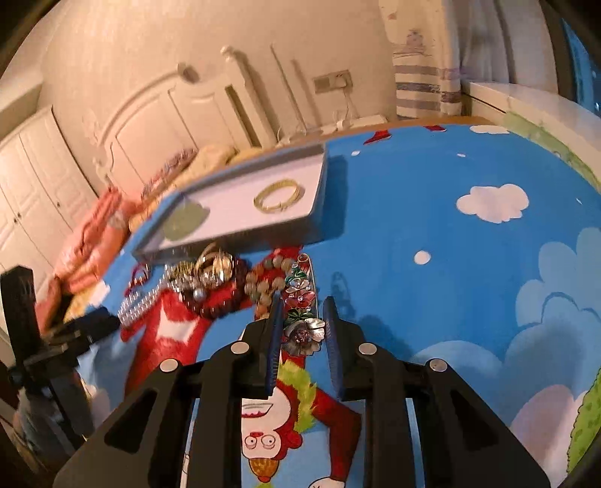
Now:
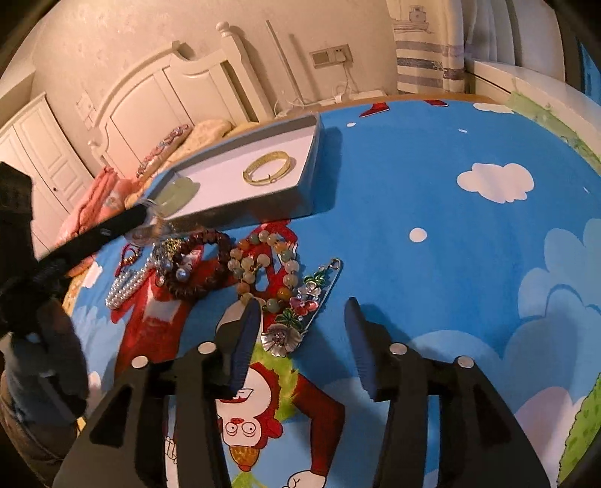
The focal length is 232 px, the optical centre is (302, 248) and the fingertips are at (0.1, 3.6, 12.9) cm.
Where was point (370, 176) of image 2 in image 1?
[376, 202]
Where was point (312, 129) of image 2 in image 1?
[320, 158]
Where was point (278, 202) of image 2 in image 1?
[290, 229]
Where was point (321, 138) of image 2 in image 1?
[328, 166]
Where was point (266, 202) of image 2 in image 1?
[279, 229]
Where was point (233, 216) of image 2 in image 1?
[246, 242]
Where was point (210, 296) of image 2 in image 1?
[226, 317]
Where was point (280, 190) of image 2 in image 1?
[293, 218]
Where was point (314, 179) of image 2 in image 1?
[324, 207]
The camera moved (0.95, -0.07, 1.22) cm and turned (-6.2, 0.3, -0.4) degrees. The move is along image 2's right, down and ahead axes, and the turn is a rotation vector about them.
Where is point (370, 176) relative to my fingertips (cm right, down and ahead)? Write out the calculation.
Match in image 1: (376, 202)
Lens distortion: small
Corrected for the turn = (376, 202) rotated by (6.2, -0.3, 0.4) degrees = (377, 176)
Disparity in x = 377 − 370 = 7 px, too small to triangulate
Depth by eye ≈ 20.1 cm
Right of the camera ≈ 6.3 cm
Down from the camera ≈ -6.7 cm
From the fingertips = (right, down, depth) − fingertips = (6.3, -6.7, 20.1) − (0.1, 3.6, 12.9) = (6.2, -10.3, 7.2) cm
If I closed now, would that point be between the fingertips? no
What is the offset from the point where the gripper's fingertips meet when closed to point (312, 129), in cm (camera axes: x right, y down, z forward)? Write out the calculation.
Match in image 1: (320, 158)
Lens distortion: small
Corrected for the turn = (320, 158) rotated by (6.2, -0.3, 0.4) degrees = (320, 128)
Disparity in x = 320 − 312 = 8 px, too small to triangulate
Depth by eye ≈ 29.0 cm
Right of the camera ≈ 1.4 cm
Down from the camera ≈ -16.5 cm
From the fingertips = (right, down, depth) − fingertips = (1.4, -16.5, 29.0) − (0.1, 3.6, 12.9) = (1.3, -20.1, 16.1) cm
If I closed now, would that point be between the fingertips? no
